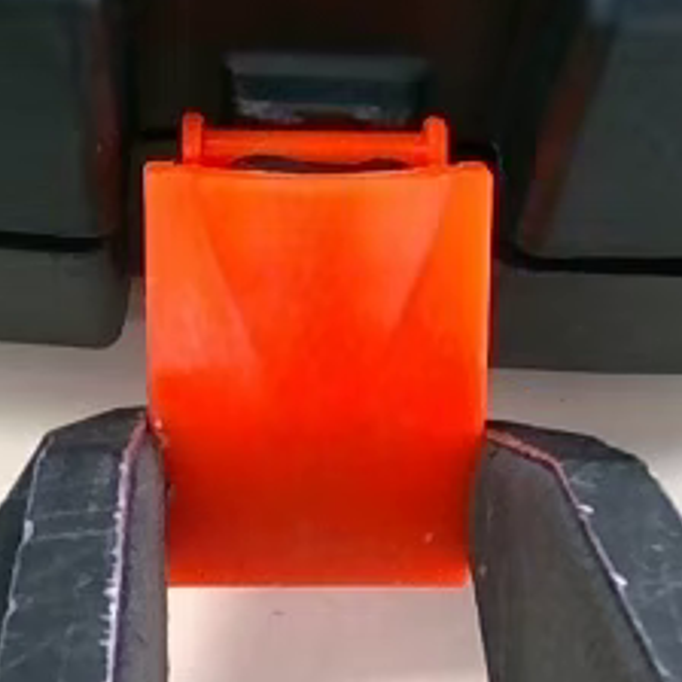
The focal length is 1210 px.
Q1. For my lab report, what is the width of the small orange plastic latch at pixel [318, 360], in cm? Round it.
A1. Approximately 3 centimeters.

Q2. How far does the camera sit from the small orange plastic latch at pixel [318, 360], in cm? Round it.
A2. 10 centimeters from the camera.

